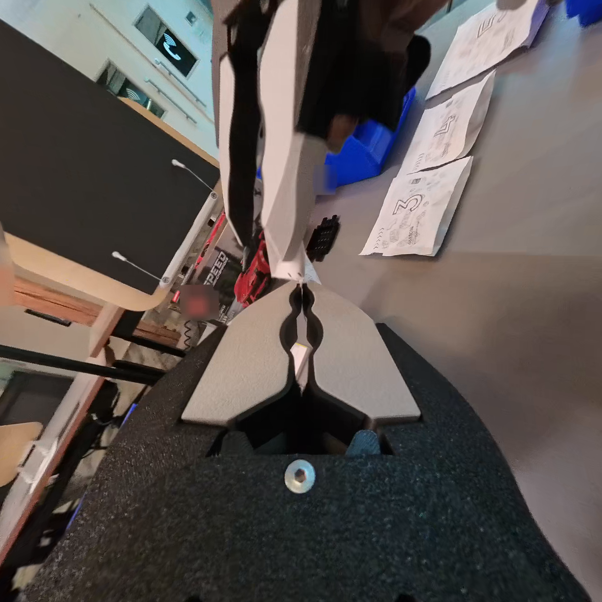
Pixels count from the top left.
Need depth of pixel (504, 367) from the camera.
20.8 centimetres.
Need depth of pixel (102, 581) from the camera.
3.8 centimetres.
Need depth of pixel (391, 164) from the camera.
42.1 centimetres.
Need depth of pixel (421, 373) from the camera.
7.6 centimetres.
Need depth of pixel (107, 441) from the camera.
264.9 centimetres.
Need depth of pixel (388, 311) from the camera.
30.5 centimetres.
